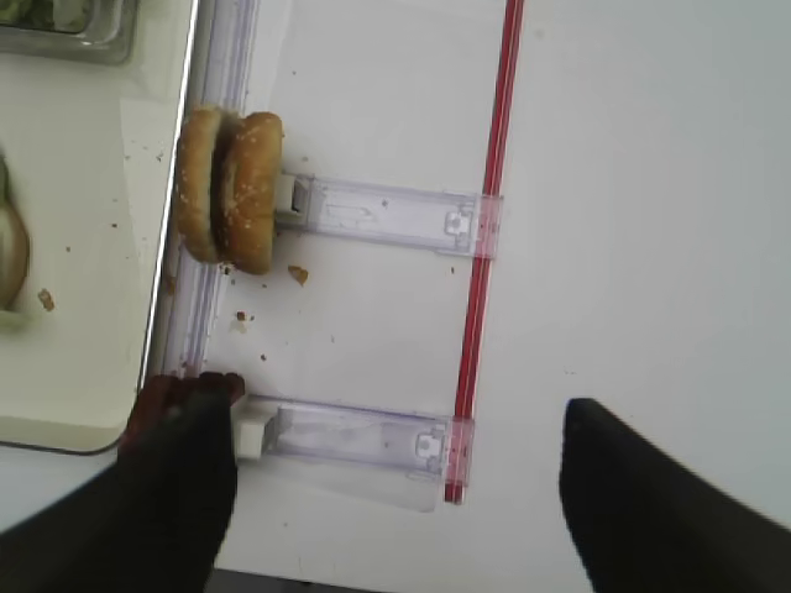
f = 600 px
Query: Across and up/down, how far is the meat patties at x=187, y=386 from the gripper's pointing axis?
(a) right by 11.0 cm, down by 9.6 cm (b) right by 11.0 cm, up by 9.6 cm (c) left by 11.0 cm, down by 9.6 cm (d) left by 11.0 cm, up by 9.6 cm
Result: c
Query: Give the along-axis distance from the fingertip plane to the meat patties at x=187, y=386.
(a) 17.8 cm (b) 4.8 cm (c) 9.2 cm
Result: a
